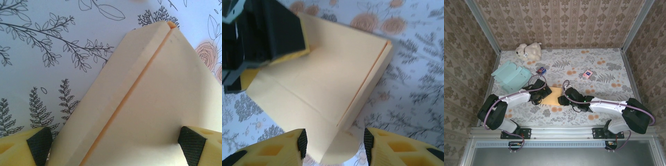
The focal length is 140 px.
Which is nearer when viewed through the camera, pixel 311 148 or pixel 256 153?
pixel 256 153

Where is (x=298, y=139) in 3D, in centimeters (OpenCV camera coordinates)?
(-2.0, 3.1, 7.5)

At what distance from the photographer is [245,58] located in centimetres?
9.6

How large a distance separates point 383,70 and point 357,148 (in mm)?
96

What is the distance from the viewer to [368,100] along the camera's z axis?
0.553 feet

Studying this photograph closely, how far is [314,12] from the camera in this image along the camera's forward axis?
0.24m

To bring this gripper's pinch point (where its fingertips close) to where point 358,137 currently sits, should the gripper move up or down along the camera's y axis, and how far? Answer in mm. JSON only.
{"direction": "down", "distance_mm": 29}

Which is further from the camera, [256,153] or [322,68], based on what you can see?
[322,68]

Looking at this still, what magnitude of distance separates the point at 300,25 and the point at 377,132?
0.403 feet

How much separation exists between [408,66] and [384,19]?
7.7cm

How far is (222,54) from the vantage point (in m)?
0.10

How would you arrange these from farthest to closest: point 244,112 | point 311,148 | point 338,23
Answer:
point 244,112, point 338,23, point 311,148

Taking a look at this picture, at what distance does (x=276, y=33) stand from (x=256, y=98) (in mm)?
109

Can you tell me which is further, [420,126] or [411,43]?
[411,43]

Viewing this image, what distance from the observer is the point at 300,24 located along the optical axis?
140 mm

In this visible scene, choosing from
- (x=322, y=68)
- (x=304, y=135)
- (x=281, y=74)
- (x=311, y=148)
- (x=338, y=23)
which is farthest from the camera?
(x=338, y=23)

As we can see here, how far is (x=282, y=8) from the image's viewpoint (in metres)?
0.13

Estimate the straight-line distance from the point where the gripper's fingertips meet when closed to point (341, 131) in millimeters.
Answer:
42

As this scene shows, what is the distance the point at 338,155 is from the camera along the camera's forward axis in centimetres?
13.9

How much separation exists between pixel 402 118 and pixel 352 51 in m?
0.09

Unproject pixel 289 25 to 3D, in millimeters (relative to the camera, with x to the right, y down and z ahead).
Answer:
(-42, -55, 127)

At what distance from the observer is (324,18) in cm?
23.0

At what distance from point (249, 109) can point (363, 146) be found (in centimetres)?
20.4

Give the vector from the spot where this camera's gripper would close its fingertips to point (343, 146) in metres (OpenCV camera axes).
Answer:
(0.009, 0.031, 0.048)

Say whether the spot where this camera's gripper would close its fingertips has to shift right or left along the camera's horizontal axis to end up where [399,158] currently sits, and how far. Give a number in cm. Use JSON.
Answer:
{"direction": "right", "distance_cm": 2.6}

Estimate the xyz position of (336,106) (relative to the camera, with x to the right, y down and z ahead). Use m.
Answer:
(0.003, 0.023, 0.137)

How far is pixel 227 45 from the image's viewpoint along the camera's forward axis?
10.6cm
